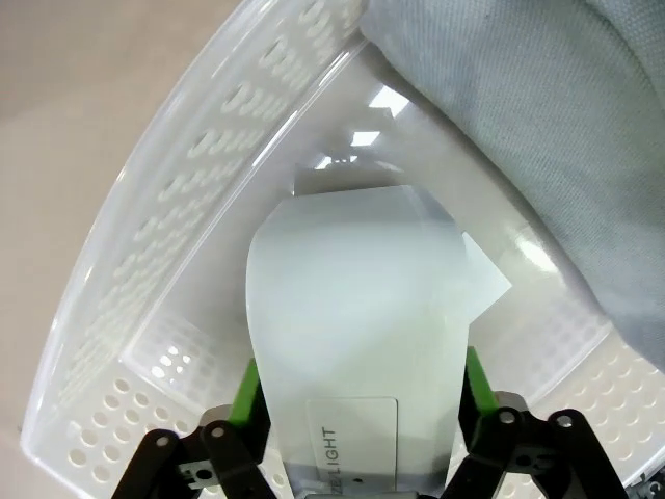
The vector from the grey fabric pouch at pixel [520, 124] to pixel [287, 446] has a length of 0.115 metres.
Pixel [75, 103] is at a depth of 0.128 metres.
Depth comparison of the grey fabric pouch at pixel [520, 124] and pixel [46, 189]: the farther is pixel [46, 189].
